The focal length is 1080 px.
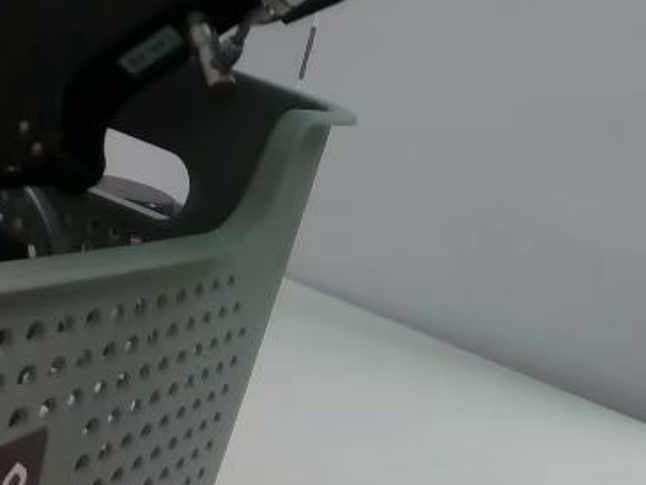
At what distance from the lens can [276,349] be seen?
730 mm

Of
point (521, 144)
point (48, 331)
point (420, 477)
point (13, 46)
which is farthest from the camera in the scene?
point (521, 144)

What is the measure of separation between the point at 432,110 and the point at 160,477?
599 millimetres

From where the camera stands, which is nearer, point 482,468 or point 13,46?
point 13,46

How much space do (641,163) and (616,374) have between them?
0.561ft

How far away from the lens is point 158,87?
16.39 inches

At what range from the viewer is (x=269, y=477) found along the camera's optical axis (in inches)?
21.02

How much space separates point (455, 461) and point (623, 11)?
0.394 metres

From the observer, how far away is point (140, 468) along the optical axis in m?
0.309

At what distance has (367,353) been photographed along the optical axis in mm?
778

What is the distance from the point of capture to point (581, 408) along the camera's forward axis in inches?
31.26

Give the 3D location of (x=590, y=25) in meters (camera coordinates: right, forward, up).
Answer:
(0.206, 0.830, 0.168)

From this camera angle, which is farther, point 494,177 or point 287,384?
point 494,177

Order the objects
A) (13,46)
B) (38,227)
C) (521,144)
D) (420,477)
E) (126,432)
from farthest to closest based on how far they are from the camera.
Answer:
(521,144) → (420,477) → (38,227) → (13,46) → (126,432)

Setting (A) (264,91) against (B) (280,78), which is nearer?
(A) (264,91)

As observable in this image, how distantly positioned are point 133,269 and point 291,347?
0.495 m

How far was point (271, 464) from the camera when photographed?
0.549 m

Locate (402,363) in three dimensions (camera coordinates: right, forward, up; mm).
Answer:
(58, 779, -88)

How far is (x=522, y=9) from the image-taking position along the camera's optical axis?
2.772ft

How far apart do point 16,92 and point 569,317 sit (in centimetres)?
60.5

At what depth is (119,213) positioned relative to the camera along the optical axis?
0.434 metres

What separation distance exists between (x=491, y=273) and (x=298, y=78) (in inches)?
9.05

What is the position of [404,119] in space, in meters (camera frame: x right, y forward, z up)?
(0.067, 0.888, 0.101)
